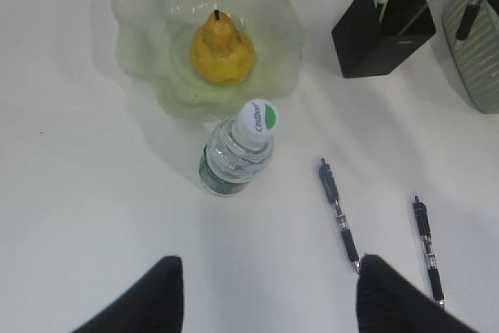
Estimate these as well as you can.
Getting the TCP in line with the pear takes 50mm left and 43mm up.
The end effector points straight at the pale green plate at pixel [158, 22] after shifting 132mm left and 70mm up.
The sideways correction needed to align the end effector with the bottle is 25mm left.
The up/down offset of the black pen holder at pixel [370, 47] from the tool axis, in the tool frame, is 43mm up.
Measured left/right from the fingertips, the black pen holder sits 123mm right.
